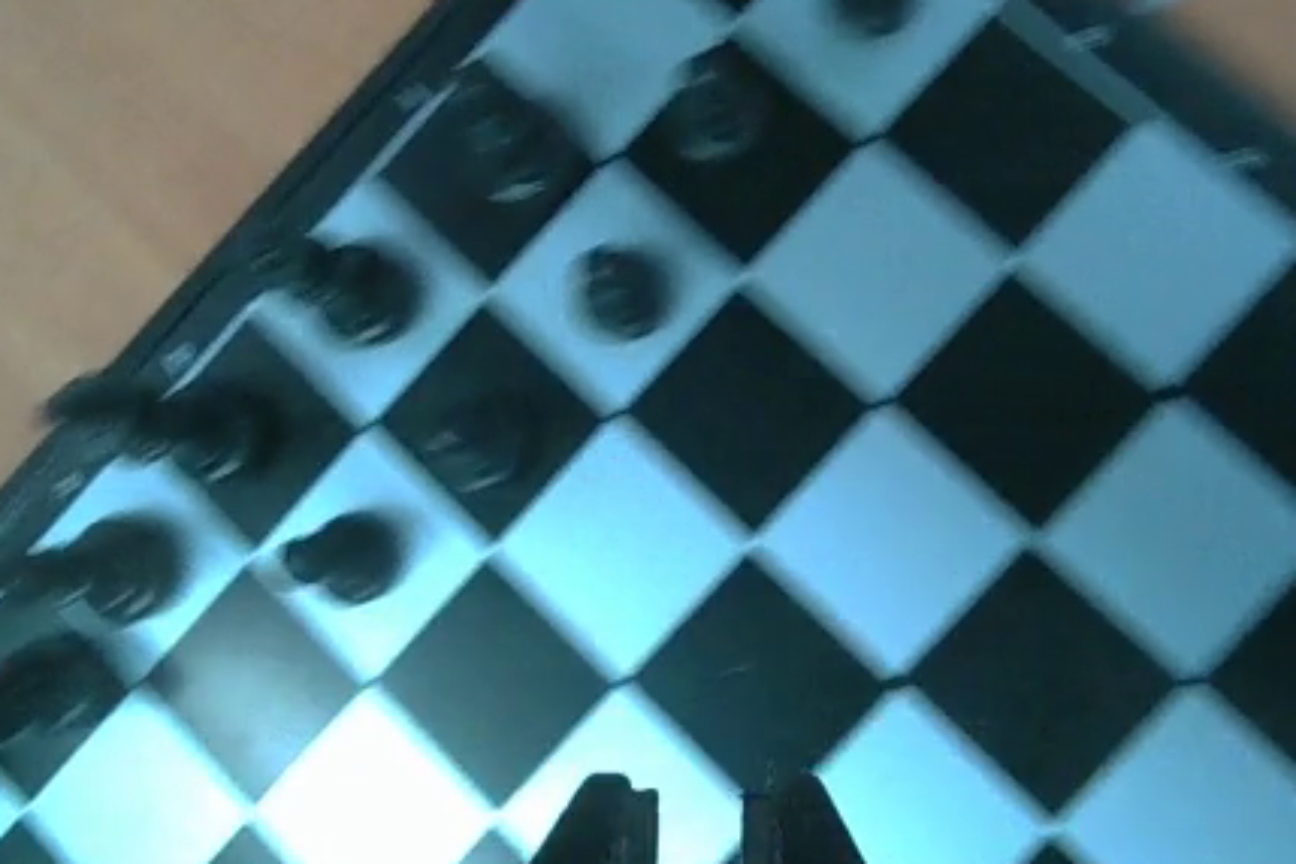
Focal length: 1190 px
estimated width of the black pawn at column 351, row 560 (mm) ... 18
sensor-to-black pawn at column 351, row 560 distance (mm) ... 199
